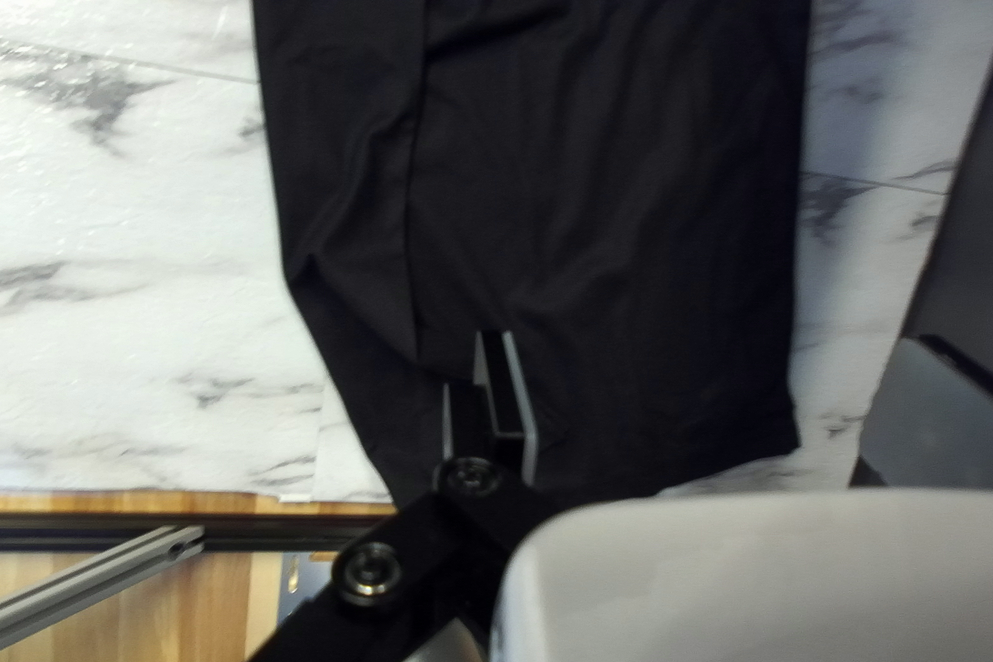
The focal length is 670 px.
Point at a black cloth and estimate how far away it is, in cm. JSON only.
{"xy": [536, 148], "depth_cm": 44.5}
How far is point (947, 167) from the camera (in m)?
0.510
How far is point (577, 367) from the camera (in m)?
0.494
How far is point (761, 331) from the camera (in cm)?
51.5
